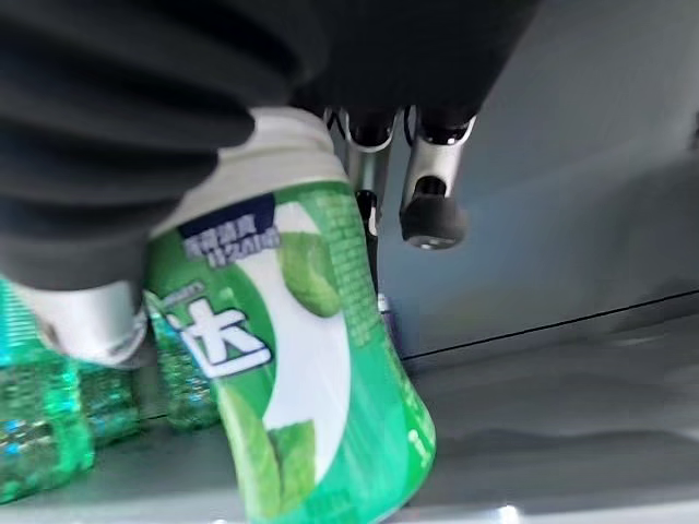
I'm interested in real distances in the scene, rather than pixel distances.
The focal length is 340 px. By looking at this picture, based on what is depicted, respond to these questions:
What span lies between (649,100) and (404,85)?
0.358 meters

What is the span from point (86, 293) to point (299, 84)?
2.25 inches

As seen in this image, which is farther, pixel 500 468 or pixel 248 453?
pixel 500 468

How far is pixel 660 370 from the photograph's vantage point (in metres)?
0.173

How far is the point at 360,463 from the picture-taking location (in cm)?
7.3

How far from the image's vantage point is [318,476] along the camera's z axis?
0.235 ft

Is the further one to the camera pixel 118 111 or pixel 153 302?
pixel 153 302

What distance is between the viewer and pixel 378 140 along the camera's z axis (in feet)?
0.405

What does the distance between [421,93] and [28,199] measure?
74 mm

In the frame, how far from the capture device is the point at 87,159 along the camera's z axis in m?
0.049

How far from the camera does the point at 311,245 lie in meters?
0.071

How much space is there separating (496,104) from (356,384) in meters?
0.365

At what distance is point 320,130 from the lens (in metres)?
0.079

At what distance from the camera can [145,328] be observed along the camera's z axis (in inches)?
3.27

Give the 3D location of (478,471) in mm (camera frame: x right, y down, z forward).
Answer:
(52, 69, 124)

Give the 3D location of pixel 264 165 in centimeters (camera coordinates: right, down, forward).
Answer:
(-1.4, -2.3, 6.9)

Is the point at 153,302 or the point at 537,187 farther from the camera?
the point at 537,187

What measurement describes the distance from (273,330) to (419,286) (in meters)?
0.312

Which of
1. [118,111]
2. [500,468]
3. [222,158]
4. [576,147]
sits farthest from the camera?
[576,147]

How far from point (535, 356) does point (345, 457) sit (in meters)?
0.266

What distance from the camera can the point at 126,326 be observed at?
0.255 ft

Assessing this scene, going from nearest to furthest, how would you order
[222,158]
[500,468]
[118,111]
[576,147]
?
[118,111], [222,158], [500,468], [576,147]

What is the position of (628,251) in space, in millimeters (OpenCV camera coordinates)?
(259, -24, 302)
